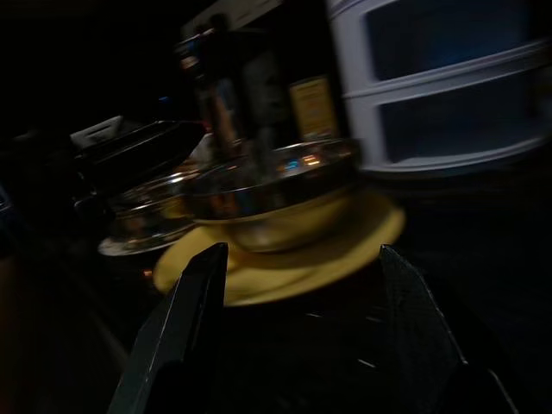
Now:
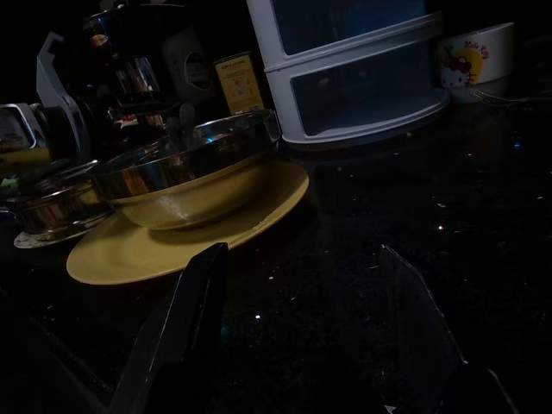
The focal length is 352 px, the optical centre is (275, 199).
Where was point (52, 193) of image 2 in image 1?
[139, 205]
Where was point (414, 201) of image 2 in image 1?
[525, 250]
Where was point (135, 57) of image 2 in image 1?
[218, 78]
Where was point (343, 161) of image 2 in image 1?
[429, 195]
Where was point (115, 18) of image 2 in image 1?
[202, 43]
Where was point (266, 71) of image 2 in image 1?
[346, 97]
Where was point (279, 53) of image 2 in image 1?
[363, 79]
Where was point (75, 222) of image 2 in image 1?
[157, 235]
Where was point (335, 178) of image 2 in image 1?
[422, 214]
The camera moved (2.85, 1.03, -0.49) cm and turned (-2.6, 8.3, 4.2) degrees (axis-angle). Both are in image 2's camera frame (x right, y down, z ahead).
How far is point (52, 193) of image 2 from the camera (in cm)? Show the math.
Match in image 1: (139, 205)
Lens distortion: small
With the camera's turn undone = (139, 205) rotated by (2.6, -8.3, -4.2) degrees = (77, 201)
Disparity in x = 77 - 52 = 25 px
Pixels from centre = 77 - 275 = -198 px
Depth = (focal length * move right - pixels from centre * move ahead) / disparity = (352 * 2.85 - (-198) * (-0.49)) / 25 = (1003.2 - 97.02) / 25 = 906.18 / 25 = 36.2 cm
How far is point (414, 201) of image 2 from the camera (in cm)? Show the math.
Match in image 1: (525, 250)
Lens distortion: small
With the camera's turn undone = (525, 250) rotated by (2.6, -8.3, -4.2) degrees = (456, 215)
Disparity in x = 456 - 414 = 42 px
Pixels from centre = 456 - 275 = 181 px
Depth = (focal length * move right - pixels from centre * move ahead) / disparity = (352 * 2.85 - 181 * (-0.49)) / 42 = (1003.2 - (-88.69)) / 42 = 1091.89 / 42 = 26.0 cm
